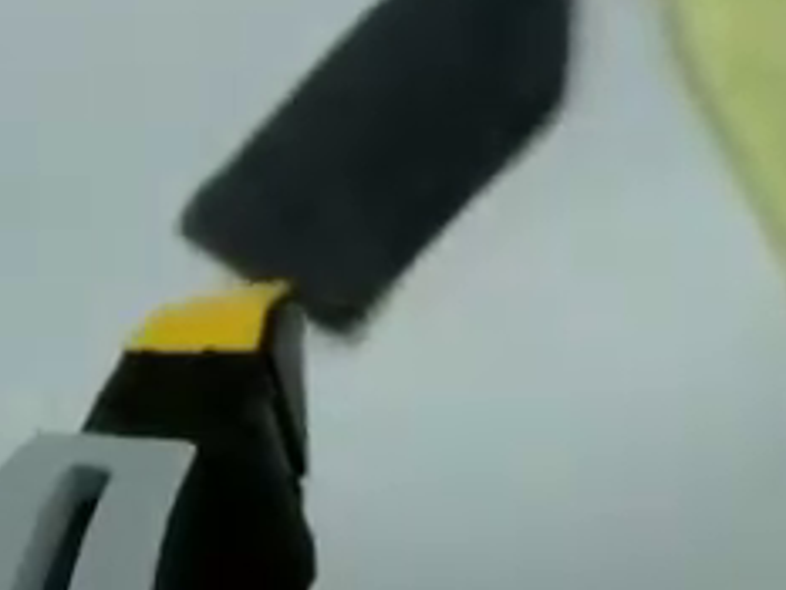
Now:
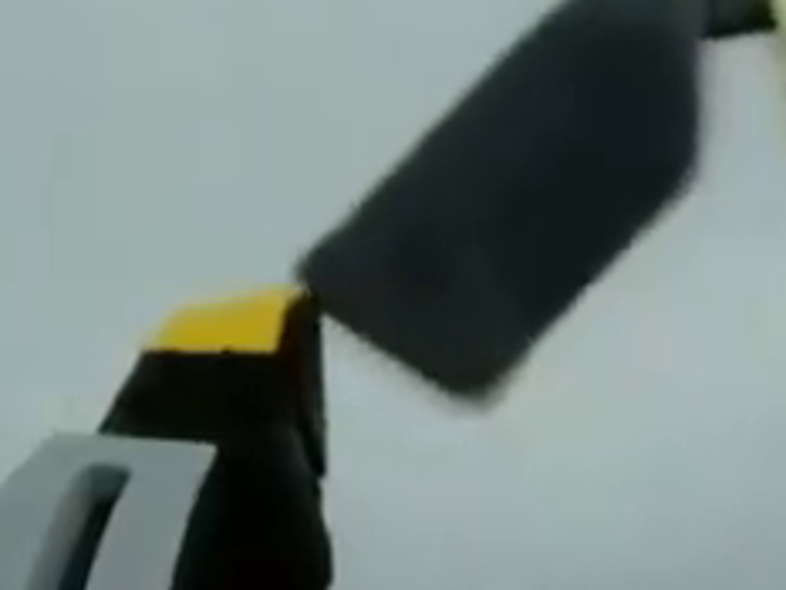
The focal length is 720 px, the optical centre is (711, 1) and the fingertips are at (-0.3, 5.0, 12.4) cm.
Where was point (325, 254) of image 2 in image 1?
[206, 199]
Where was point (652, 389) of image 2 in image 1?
[513, 321]
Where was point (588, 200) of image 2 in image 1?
[457, 133]
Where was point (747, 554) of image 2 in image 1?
[609, 492]
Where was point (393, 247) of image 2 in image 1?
[266, 186]
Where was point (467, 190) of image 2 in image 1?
[341, 128]
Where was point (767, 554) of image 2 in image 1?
[629, 492]
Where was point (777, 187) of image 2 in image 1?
[648, 117]
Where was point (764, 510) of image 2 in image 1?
[625, 447]
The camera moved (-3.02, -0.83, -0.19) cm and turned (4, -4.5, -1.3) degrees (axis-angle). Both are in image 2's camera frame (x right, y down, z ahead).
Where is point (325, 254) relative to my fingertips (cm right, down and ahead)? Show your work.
Same point in image 1: (206, 199)
Lens distortion: too large to triangulate
Depth ≈ 22.3 cm
Right of the camera ≈ -14.1 cm
Down from the camera ≈ 9.2 cm
From the fingertips = (right, down, depth) - fingertips = (-14.1, 9.2, 22.3) - (-0.3, 5.0, 12.4) = (-13.8, 4.2, 9.9) cm
Would closing now pinch that exact spot? no
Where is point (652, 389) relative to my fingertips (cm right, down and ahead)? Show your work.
Same point in image 1: (513, 321)
Lens distortion: too large to triangulate
Depth ≈ 20.2 cm
Right of the camera ≈ -1.9 cm
Down from the camera ≈ 12.2 cm
From the fingertips = (right, down, depth) - fingertips = (-1.9, 12.2, 20.2) - (-0.3, 5.0, 12.4) = (-1.6, 7.2, 7.8) cm
Would closing now pinch that exact spot? no
